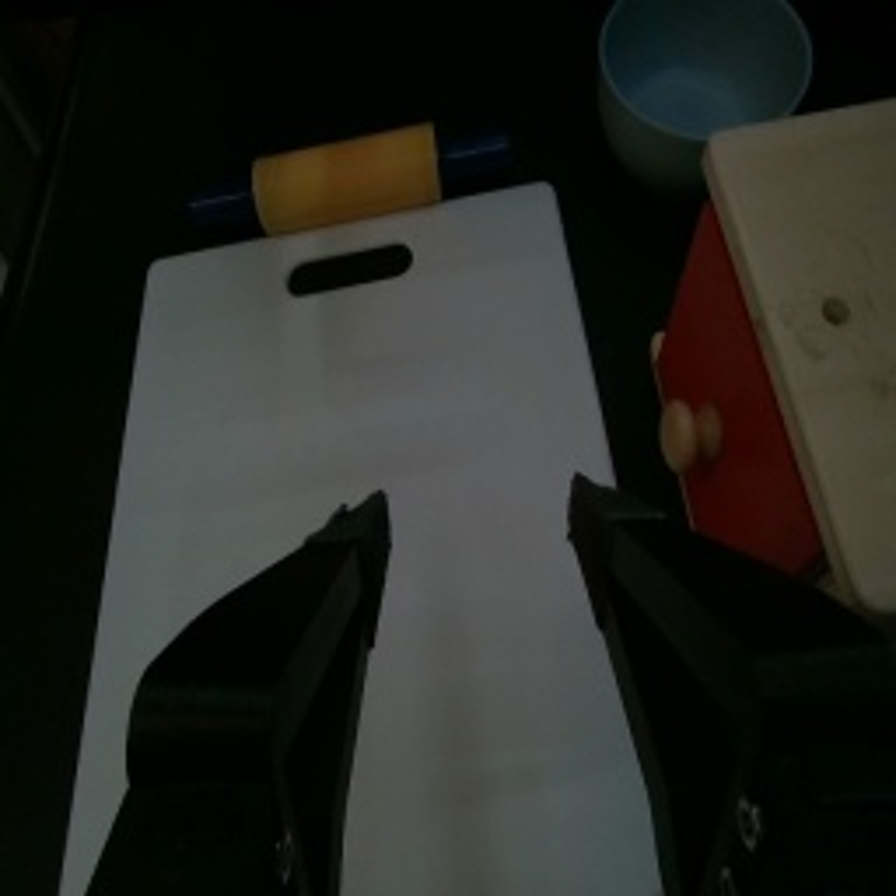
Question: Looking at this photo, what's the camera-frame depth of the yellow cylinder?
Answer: About 323 millimeters from the camera.

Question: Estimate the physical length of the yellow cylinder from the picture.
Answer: It comes to about 107 millimeters.

